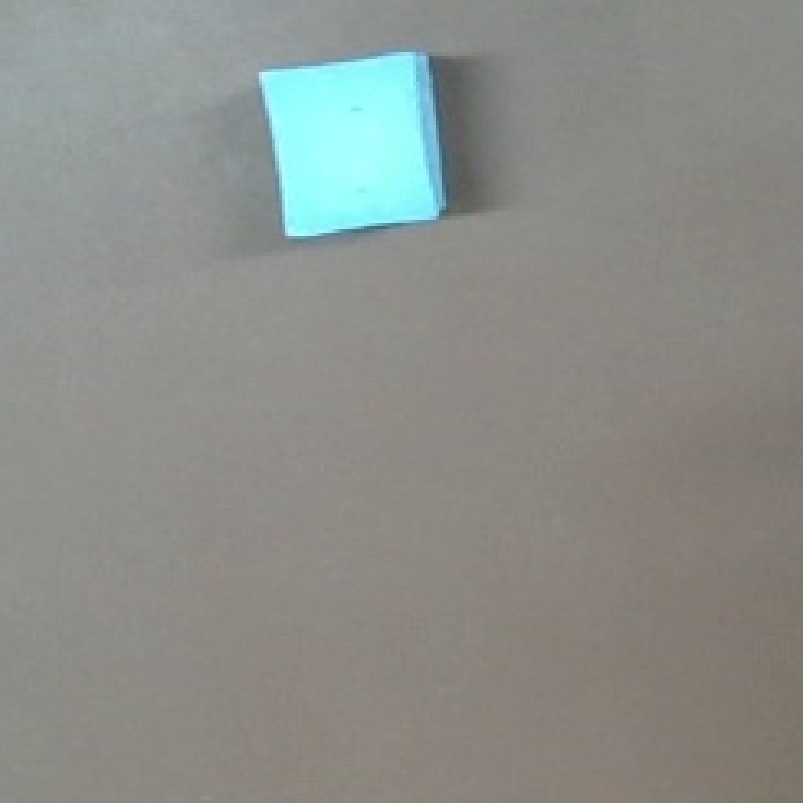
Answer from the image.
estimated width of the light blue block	6.1 centimeters
